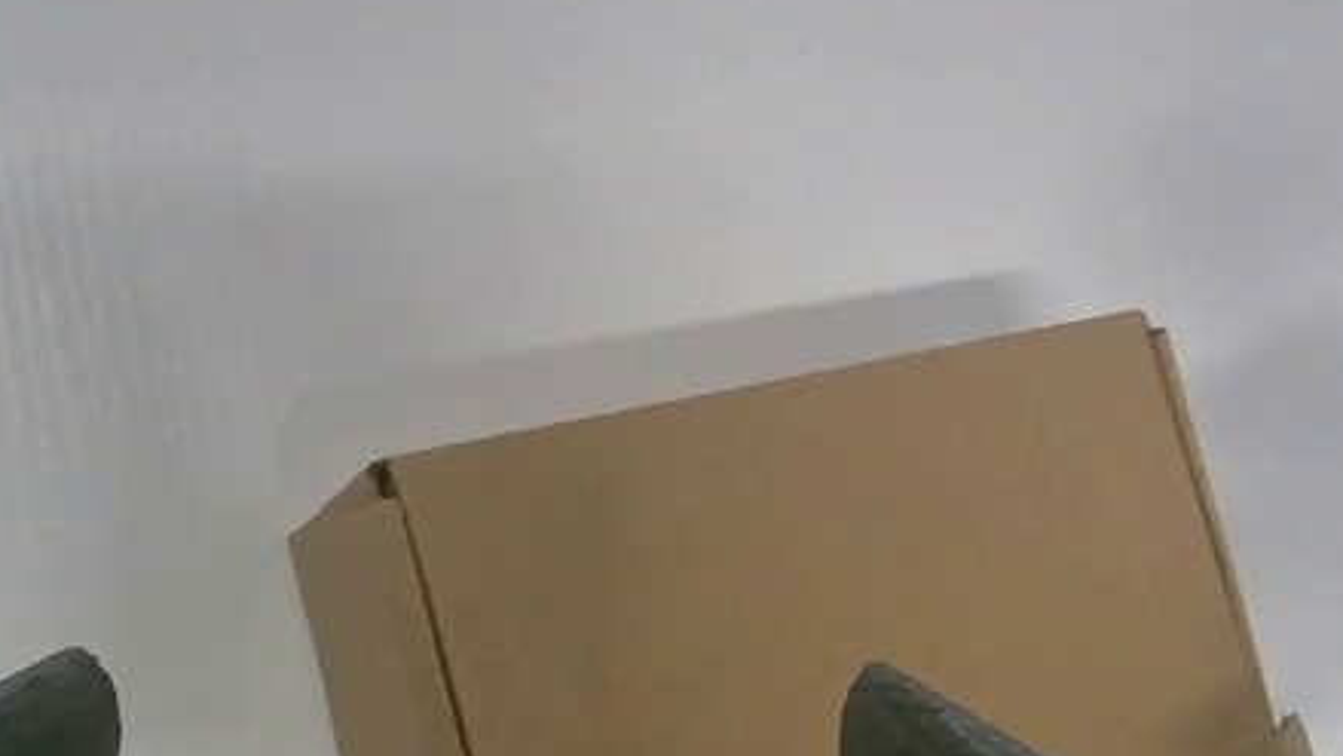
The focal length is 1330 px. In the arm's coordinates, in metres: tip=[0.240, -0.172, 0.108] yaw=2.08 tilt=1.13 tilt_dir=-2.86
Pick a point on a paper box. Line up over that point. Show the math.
Paper box: pixel (824, 583)
Going straight down, the gripper lands at: (252, 716)
Gap right in the picture ≈ 0.084 m
Gap up in the picture ≈ 0.023 m
Picture right, in the arm's axes = (cos(yaw), sin(yaw)) = (cos(2.08), sin(2.08)) = (-0.487, 0.873)
Picture up, in the arm's axes = (-sin(yaw), cos(yaw)) = (-0.873, -0.487)
Move = gap right × picture right + gap up × picture up = 0.084 × (-0.487, 0.873) + 0.023 × (-0.873, -0.487) = (-0.061, 0.062) m
Goal = tip + move = (0.240, -0.172) + (-0.061, 0.062) = (0.179, -0.110) m
Length of the move = √((-0.061)² + 0.062²) = 0.087 m
Lined up before moving (within 0.02 m)? 0.087 ≥ 0.02, so no
